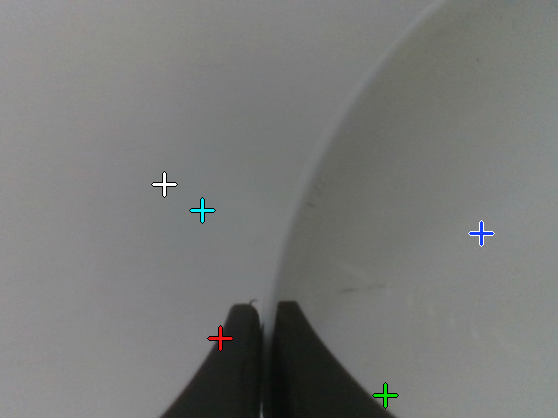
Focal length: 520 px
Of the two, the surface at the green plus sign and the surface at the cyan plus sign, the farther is the surface at the cyan plus sign.
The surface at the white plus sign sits 0.245 m from the camera.
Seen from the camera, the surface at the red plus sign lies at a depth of 0.098 m.
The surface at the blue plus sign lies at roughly 0.150 m from the camera.
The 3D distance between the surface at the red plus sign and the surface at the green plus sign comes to 0.074 m.
